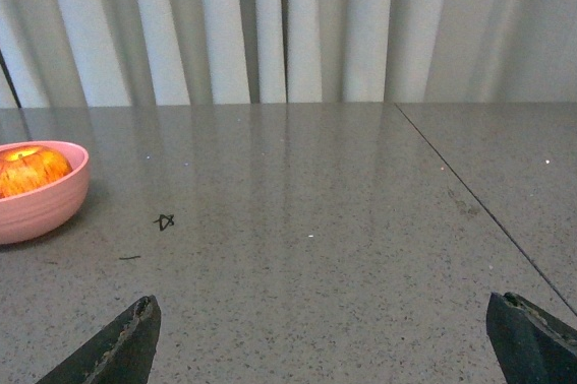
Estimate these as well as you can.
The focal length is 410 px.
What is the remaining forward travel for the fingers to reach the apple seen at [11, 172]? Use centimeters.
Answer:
About 22.6 centimeters along the axis.
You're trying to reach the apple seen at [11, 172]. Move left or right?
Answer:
It's left for the apple seen at [11, 172].
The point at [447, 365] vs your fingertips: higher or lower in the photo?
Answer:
The point at [447, 365] is lower in the photo.
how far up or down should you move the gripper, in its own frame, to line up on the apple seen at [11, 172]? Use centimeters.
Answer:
The TCP, moving up or down in the gripper's own frame to center on the apple seen at [11, 172], needs to go 6.7 centimeters down.
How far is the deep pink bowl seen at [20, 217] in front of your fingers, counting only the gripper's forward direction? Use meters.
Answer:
Something like 0.188 meters.
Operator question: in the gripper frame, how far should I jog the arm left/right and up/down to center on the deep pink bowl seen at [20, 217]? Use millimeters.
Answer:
The sideways and vertical offset from the gripper's axis to the deep pink bowl seen at [20, 217] is 206 millimeters to the left and 88 millimeters down.
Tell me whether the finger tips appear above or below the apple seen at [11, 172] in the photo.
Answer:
The finger tips appear below the apple seen at [11, 172] in the photo.
